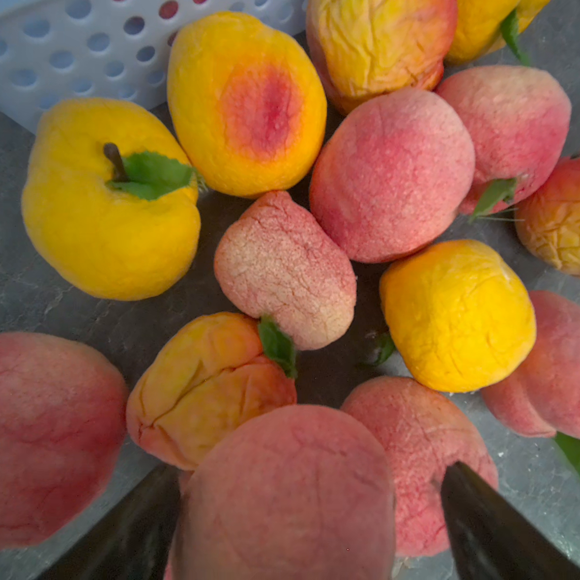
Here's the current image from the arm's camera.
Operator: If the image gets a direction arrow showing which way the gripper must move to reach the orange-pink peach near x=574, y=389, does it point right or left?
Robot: right
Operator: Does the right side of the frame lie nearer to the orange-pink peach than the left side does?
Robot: yes
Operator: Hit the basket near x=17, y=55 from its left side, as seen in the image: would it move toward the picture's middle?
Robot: yes
